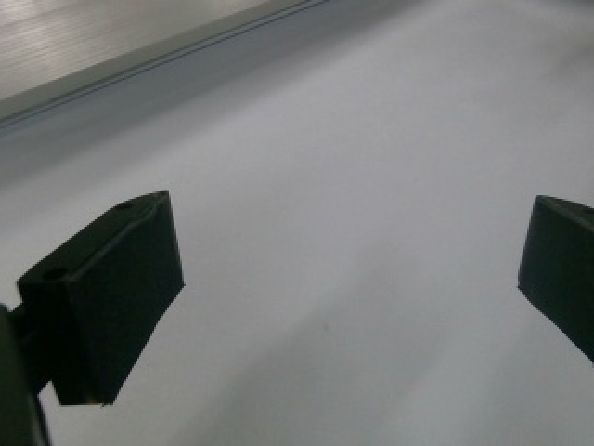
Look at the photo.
Prompt: How much distance separates the camera from point (x=431, y=131)?
Response: 224 millimeters

Prompt: When you look at this photo, can you tell me which of the two, point (x=60, y=64) or point (x=565, y=23), is positioned farther away from the camera that took it?
Response: Point (x=565, y=23)

Prompt: Say how much deeper point (x=418, y=51) sits than point (x=190, y=281).
Response: 111 millimeters

Prompt: Please give distance of point (x=431, y=131) from point (x=565, y=23).
Response: 196 millimeters

